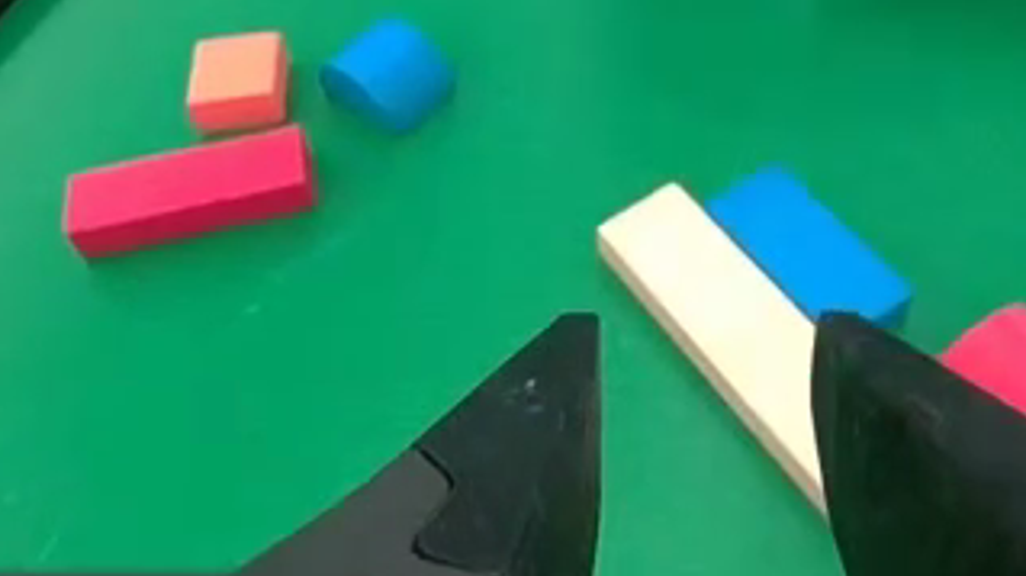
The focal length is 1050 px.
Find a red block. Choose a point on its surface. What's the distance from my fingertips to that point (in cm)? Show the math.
Where the fingertips would meet: at (706, 379), depth ≈ 11.0 cm
Red block: at (191, 191), depth ≈ 32.8 cm
Forward = object depth - fingertip depth = 32.8 - 11.0 = 21.8 cm
Right of the fingertips ≈ -14.2 cm
Down from the fingertips ≈ -2.1 cm
Straight-line distance = √(forward² + right² + down²) = √(21.8² + (-14.2)² + (-2.1)²) = 26.1 cm
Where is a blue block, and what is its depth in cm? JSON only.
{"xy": [805, 249], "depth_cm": 30.1}
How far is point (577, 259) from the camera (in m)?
0.321
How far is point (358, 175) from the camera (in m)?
0.347
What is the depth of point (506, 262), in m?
0.322
